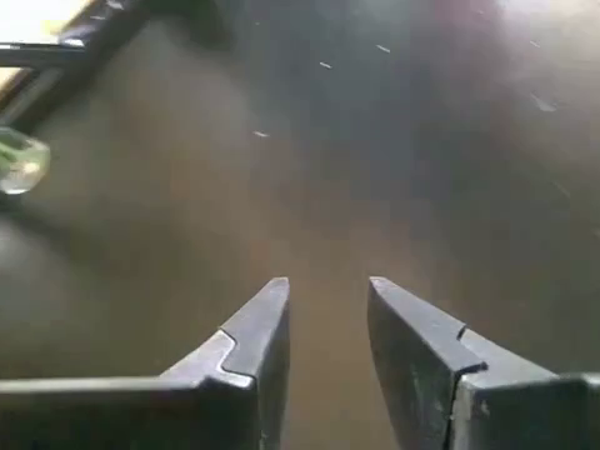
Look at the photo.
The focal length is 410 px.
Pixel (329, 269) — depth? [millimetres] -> That's 255 millimetres.
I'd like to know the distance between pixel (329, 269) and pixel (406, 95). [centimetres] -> approx 13.0 centimetres
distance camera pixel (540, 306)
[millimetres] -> 203 millimetres from the camera.
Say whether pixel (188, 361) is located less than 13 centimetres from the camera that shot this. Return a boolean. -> true
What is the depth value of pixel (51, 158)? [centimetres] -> Roughly 42.3 centimetres from the viewpoint.
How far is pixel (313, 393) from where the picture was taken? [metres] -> The camera is 0.233 metres from pixel (313, 393).
